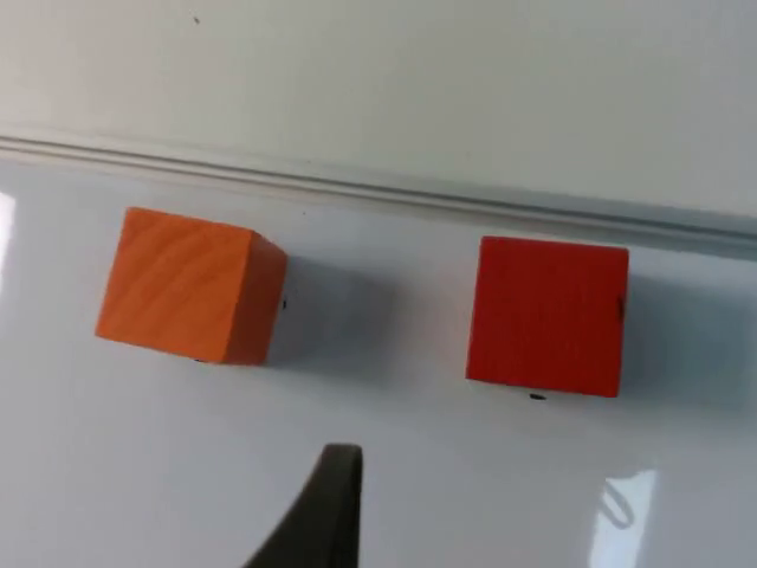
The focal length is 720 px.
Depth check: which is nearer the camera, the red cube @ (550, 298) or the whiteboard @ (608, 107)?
the red cube

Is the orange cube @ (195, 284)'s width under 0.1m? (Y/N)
Y

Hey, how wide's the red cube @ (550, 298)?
~0.046m

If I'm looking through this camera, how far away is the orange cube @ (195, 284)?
~0.250m

